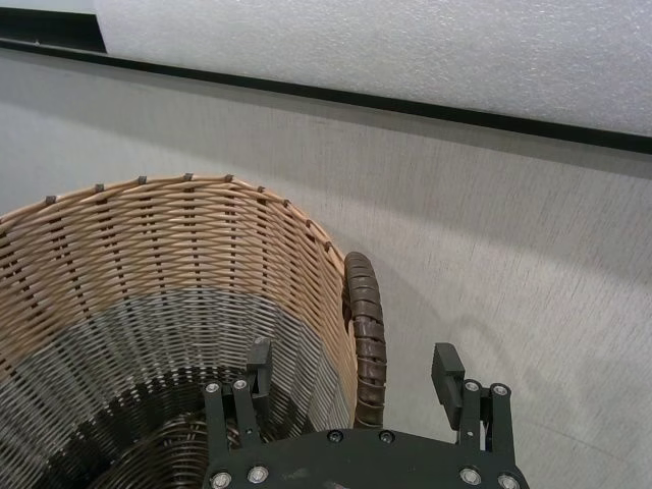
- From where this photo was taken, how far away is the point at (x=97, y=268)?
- Around 14.9 inches.
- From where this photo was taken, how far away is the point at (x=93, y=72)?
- Around 24.0 inches.
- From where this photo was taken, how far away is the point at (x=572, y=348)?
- Around 16.0 inches.
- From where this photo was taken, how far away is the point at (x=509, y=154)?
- Around 13.7 inches.
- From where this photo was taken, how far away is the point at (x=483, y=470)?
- Around 4.1 inches.
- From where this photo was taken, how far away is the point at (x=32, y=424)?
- Around 14.6 inches.
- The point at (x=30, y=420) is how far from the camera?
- Looks like 14.5 inches.
